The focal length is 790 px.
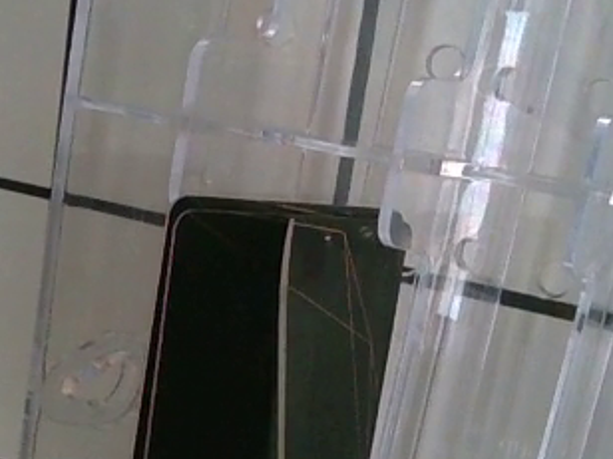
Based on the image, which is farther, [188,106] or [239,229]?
[188,106]

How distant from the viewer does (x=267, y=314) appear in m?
0.115

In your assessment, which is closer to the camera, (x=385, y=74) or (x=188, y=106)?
(x=385, y=74)

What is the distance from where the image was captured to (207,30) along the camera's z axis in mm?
224

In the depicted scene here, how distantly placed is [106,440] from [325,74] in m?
0.134

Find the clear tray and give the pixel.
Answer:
(566, 72)

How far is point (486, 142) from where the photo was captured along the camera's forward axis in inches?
7.47

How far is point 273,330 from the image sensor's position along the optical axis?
0.115 metres

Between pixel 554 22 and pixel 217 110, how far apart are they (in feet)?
0.302

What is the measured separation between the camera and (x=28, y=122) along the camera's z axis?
0.257 metres

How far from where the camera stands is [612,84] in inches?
6.97

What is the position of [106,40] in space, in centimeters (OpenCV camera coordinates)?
(-6.2, -5.8, 24.1)

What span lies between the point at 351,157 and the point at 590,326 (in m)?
0.071

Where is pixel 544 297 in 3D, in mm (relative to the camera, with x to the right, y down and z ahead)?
(55, 16, 185)

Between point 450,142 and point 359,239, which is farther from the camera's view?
point 450,142

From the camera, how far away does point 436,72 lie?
0.195m

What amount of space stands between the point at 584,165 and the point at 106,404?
15.9 cm

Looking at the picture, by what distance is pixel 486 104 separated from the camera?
19.0 centimetres
